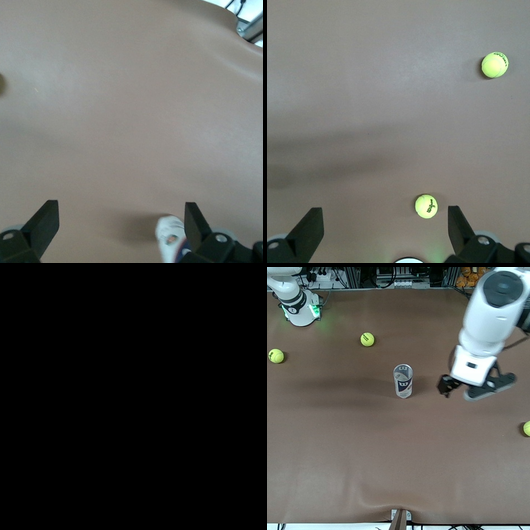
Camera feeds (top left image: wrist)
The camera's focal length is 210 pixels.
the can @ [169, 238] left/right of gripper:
right
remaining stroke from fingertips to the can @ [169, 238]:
26 cm
